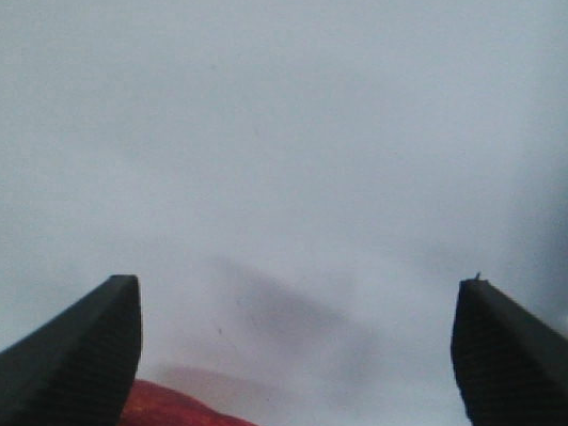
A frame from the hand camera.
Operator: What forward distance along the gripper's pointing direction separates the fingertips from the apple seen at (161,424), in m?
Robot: 0.029 m
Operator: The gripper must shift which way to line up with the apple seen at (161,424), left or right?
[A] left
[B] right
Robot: A
